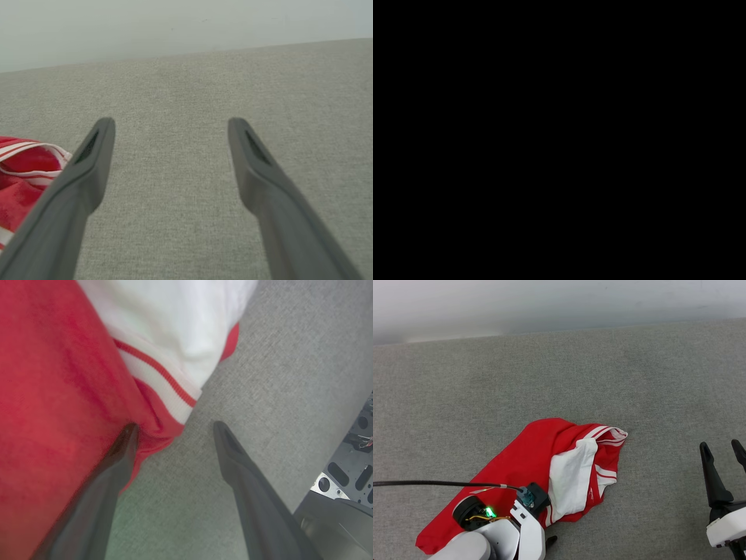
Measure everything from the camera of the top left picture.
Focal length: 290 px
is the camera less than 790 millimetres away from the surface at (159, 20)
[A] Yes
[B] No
A
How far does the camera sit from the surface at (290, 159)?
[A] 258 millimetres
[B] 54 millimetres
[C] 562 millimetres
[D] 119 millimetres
A
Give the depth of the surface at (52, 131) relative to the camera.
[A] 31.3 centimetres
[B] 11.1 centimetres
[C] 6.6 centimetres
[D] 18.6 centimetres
A
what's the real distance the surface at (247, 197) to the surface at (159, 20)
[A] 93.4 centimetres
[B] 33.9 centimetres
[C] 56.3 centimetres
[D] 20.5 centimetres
C
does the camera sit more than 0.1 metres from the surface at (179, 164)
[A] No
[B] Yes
B
